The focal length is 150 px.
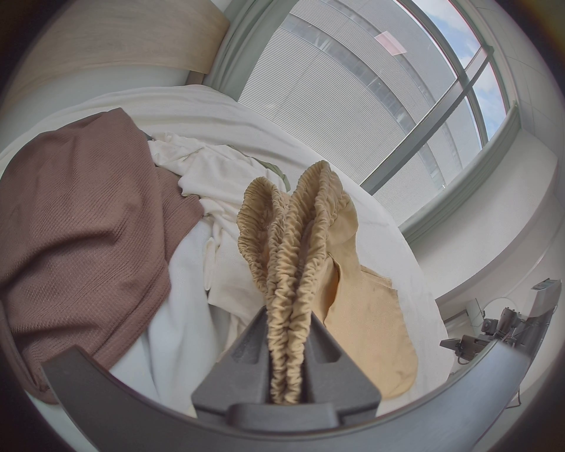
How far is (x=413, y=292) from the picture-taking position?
467 millimetres

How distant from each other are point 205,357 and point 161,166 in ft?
0.760

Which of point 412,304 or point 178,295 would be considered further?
point 412,304

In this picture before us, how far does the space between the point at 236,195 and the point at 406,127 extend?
5.234 feet

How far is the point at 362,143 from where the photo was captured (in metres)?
1.083

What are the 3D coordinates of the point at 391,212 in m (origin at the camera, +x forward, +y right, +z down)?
(1.419, 1.173, -0.143)

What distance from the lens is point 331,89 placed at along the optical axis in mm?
817

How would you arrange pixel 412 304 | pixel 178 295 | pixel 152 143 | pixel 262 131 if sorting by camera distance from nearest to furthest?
pixel 178 295, pixel 152 143, pixel 412 304, pixel 262 131

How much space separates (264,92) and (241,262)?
119.9 cm

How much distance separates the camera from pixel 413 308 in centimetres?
37.9

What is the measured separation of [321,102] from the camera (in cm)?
89.0

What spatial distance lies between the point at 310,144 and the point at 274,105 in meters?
0.402

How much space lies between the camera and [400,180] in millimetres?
1169

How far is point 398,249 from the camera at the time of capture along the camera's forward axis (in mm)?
691

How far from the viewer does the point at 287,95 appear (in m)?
0.866

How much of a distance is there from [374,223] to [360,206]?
0.111 meters

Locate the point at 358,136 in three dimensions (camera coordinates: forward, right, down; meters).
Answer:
(1.042, 0.622, -0.727)

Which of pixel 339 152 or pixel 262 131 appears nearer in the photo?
pixel 262 131

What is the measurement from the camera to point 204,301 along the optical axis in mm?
112

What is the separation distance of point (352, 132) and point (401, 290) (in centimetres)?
115.1

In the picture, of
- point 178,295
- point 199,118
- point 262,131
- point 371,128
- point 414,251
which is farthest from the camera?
point 414,251

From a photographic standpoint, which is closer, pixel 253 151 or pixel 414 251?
pixel 253 151

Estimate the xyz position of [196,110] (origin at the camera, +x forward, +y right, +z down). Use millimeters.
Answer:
(380, -280, -380)
